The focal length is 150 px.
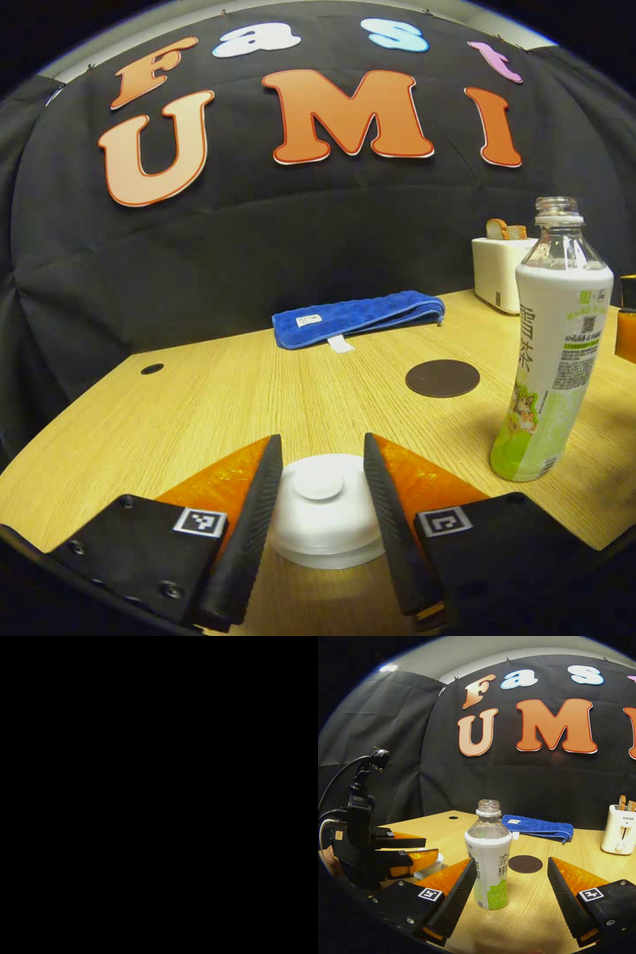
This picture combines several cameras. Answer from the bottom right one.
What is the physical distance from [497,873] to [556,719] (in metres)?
0.648

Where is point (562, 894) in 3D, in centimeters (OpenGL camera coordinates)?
(5.7, -8.6, -6.6)

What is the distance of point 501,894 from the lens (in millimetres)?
172

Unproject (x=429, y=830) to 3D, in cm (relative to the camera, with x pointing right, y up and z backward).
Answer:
(-21.8, -17.5, -59.3)

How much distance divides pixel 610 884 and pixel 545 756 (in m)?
0.584

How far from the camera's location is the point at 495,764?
682 mm

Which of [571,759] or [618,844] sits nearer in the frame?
[618,844]

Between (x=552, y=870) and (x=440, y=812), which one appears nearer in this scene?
(x=552, y=870)

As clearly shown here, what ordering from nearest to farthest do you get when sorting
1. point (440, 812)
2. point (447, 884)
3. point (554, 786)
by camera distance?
point (447, 884), point (554, 786), point (440, 812)

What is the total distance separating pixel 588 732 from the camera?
0.385 meters

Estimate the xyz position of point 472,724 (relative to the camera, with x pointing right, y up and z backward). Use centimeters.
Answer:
(-4.9, 46.4, -73.9)

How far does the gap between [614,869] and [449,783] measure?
0.928 metres

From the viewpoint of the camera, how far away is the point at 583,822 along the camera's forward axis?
1.568 feet

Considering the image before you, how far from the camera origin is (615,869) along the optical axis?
0.188 metres

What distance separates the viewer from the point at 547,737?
502 millimetres

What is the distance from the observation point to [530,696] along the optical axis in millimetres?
517

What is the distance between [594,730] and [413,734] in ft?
3.650

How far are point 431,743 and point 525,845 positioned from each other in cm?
95.6

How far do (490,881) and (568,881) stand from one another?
0.115 metres

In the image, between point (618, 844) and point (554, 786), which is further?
point (554, 786)

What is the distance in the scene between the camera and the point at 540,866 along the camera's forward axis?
30.0 centimetres

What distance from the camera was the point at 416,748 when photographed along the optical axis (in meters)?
0.951

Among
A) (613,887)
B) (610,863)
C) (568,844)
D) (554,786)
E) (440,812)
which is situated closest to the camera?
(613,887)
